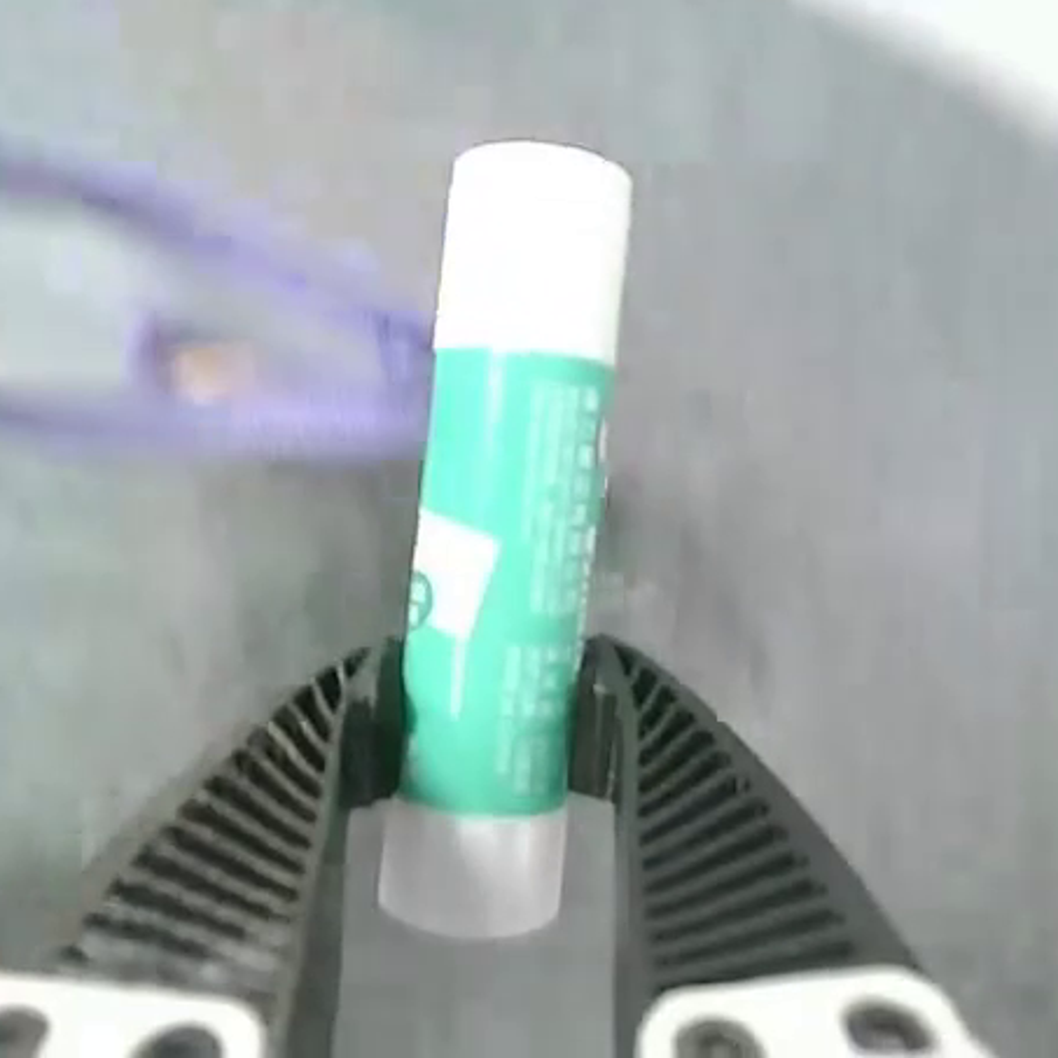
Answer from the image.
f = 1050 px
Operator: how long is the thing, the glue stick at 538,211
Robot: That's around 9.1 cm.
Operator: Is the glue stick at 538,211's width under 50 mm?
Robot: Yes.
